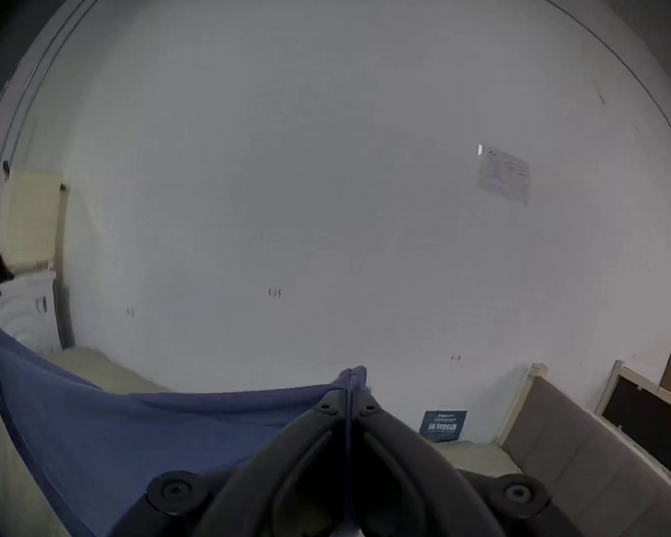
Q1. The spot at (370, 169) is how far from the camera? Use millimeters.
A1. 679 mm

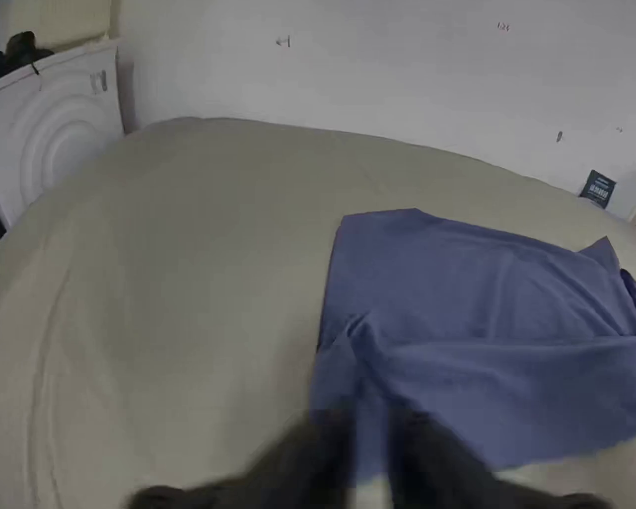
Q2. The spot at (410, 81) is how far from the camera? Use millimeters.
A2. 748 mm

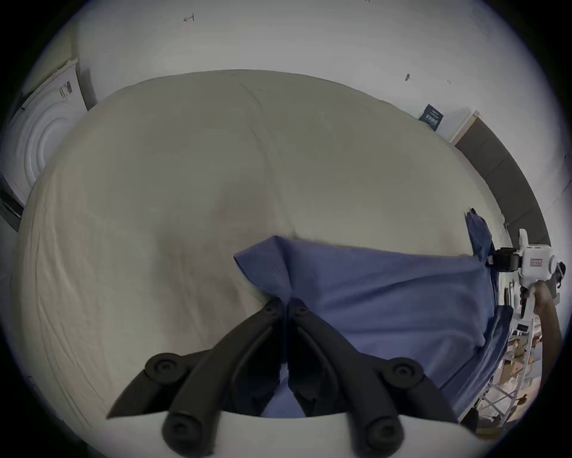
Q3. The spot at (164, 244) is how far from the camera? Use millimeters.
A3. 125 mm

